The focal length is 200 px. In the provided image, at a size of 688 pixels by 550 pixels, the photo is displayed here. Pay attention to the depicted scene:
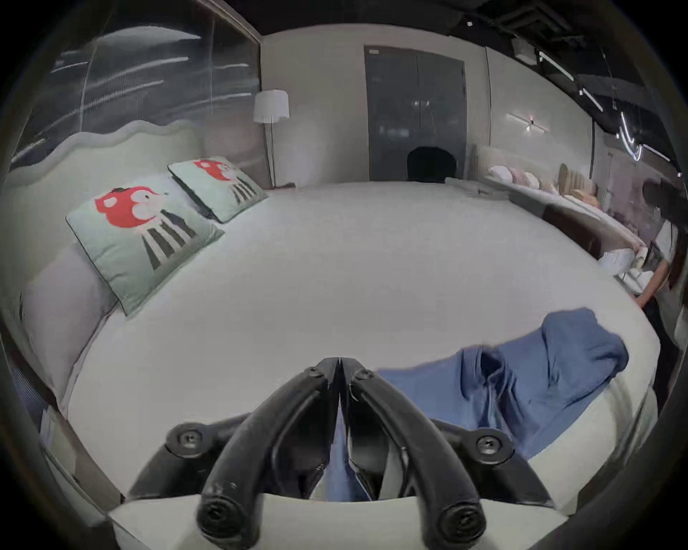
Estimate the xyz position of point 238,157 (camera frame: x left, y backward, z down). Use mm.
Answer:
(1077, -1664, -1194)

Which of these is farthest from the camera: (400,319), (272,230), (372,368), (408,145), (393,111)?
(408,145)

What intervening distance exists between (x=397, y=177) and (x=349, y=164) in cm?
69.8

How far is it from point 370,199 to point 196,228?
65.6cm

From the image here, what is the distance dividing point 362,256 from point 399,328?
196 millimetres

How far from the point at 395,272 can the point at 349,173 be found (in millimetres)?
2582

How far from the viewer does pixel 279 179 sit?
100.40 inches

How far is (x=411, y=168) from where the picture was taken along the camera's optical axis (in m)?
1.736

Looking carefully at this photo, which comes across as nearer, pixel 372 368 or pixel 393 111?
pixel 372 368

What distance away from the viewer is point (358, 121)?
2149mm

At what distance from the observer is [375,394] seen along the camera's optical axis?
0.238 feet

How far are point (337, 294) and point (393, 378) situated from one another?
0.164 metres

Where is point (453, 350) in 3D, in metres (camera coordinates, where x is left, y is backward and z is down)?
(-0.135, -0.219, 0.094)

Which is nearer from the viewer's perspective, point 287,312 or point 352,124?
point 287,312

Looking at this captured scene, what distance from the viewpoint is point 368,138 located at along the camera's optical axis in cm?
228.1

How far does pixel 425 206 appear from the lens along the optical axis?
72.4 centimetres

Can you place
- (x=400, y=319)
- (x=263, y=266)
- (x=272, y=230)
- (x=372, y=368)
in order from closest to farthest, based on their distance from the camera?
(x=372, y=368)
(x=400, y=319)
(x=263, y=266)
(x=272, y=230)

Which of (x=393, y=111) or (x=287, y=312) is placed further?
(x=393, y=111)

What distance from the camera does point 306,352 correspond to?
0.778 feet

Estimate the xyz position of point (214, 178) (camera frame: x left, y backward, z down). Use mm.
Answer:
(574, -713, -423)

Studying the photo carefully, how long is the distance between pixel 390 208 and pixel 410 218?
11.9cm

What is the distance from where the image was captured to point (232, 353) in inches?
9.26

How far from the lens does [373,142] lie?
232.5 cm
